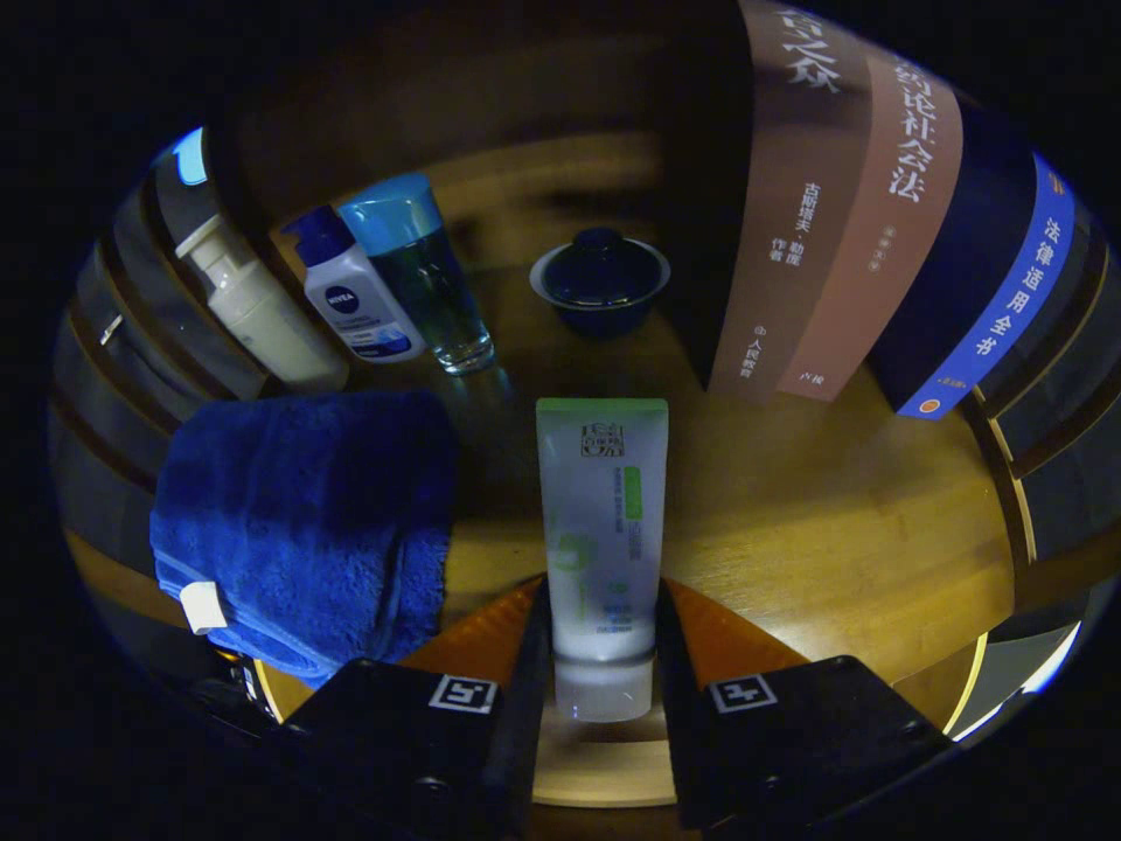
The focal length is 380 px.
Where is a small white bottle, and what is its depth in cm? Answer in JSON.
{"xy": [299, 363], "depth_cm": 17.6}
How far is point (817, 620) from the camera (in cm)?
12.8
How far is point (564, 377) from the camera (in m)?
0.204
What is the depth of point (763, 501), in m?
0.160
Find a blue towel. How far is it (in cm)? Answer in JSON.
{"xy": [304, 482], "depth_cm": 11.7}
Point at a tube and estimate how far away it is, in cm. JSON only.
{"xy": [600, 436], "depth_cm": 10.9}
